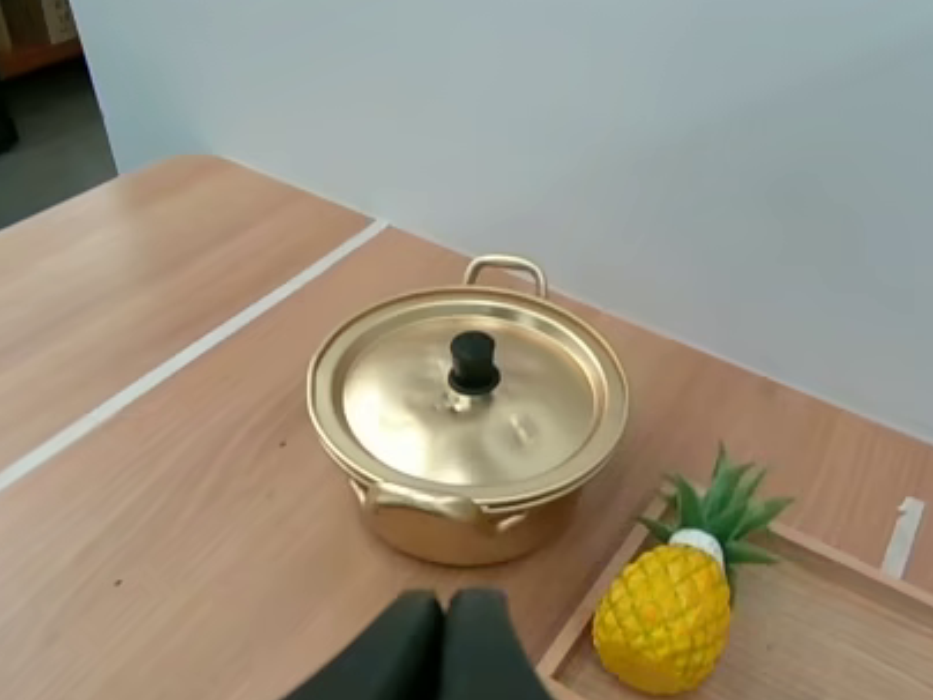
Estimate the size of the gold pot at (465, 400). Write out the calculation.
Real span ≈ 16.7 cm
Edges: (407, 294), (550, 539)
Span in the image = sqrt((550 - 407)^2 + (539 - 294)^2) = 284 px
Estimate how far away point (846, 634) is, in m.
0.458
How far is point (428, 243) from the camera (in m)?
0.717
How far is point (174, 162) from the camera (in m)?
0.783
